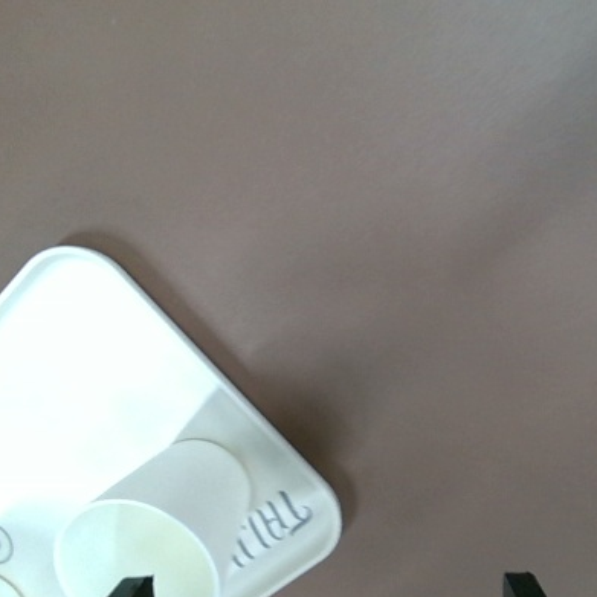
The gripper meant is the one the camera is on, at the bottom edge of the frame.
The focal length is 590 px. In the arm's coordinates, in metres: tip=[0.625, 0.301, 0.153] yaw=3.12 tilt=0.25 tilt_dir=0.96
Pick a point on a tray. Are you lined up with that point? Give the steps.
Tray: at (75, 368)
Going straight down, the gripper lands at: (385, 388)
Offset right in the image ~ -0.170 m
Offset up in the image ~ 0.008 m
Image right, in the arm's axes = (cos(yaw), sin(yaw)) = (cos(3.12), sin(3.12)) = (-1.000, 0.022)
Image up, in the arm's axes = (-sin(yaw), cos(yaw)) = (-0.022, -1.000)
Move = offset right * image right + offset up * image up = -0.170 * (-1.000, 0.022) + 0.008 * (-0.022, -1.000) = (0.170, -0.012) m
New position = tip + move = (0.625, 0.301) + (0.170, -0.012) = (0.795, 0.289) m
Distance to move = sqrt(0.170**2 + (-0.012)**2) = 0.170 m
Lined up (within 0.02 m)? 0.170 >= 0.02, so no
